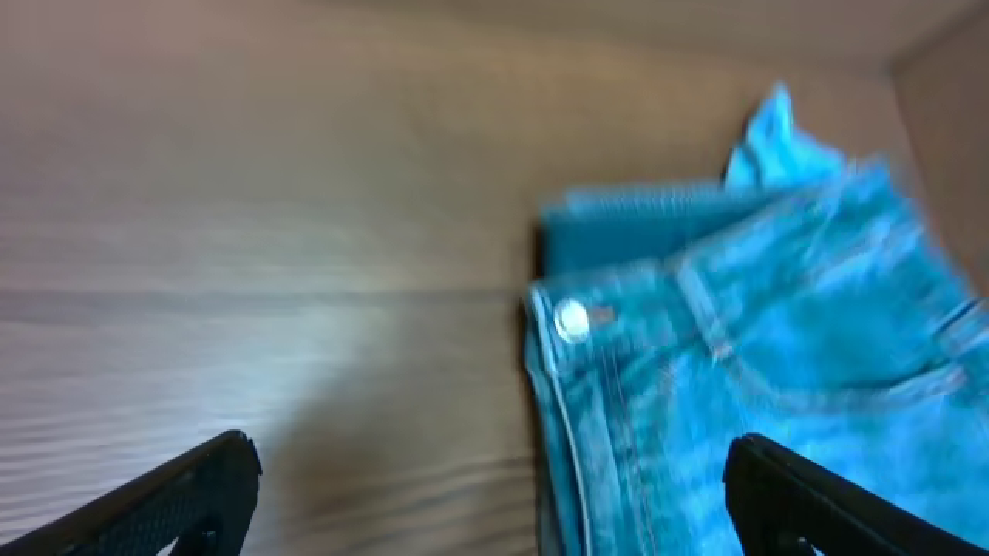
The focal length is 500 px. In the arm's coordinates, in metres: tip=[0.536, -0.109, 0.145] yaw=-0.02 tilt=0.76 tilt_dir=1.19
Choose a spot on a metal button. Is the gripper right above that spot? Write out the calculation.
Metal button: pixel (572, 322)
Spot straight below the gripper: (388, 433)
Gap right in the image: about 0.072 m
Gap up in the image: about 0.048 m
Image right, in the arm's axes = (cos(yaw), sin(yaw)) = (cos(-0.02), sin(-0.02)) = (1.000, -0.020)
Image up, in the arm's axes = (-sin(yaw), cos(yaw)) = (0.020, 1.000)
Move = gap right * image right + gap up * image up = 0.072 * (1.000, -0.020) + 0.048 * (0.020, 1.000) = (0.073, 0.047) m
Target = tip + move = (0.536, -0.109) + (0.073, 0.047) = (0.609, -0.062) m
Length of the move = sqrt(0.073^2 + 0.047^2) = 0.087 m
Lined up (within 0.02 m)? 0.087 >= 0.02, so no
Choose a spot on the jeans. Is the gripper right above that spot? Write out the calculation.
Jeans: pixel (773, 355)
Spot straight below the gripper: (388, 433)
Gap right in the image: about 0.171 m
Gap up in the image: about 0.035 m
Image right, in the arm's axes = (cos(yaw), sin(yaw)) = (cos(-0.02), sin(-0.02)) = (1.000, -0.020)
Image up, in the arm's axes = (-sin(yaw), cos(yaw)) = (0.020, 1.000)
Move = gap right * image right + gap up * image up = 0.171 * (1.000, -0.020) + 0.035 * (0.020, 1.000) = (0.172, 0.032) m
Target = tip + move = (0.536, -0.109) + (0.172, 0.032) = (0.708, -0.077) m
Length of the move = sqrt(0.172^2 + 0.032^2) = 0.175 m
Lined up (within 0.02 m)? 0.175 >= 0.02, so no
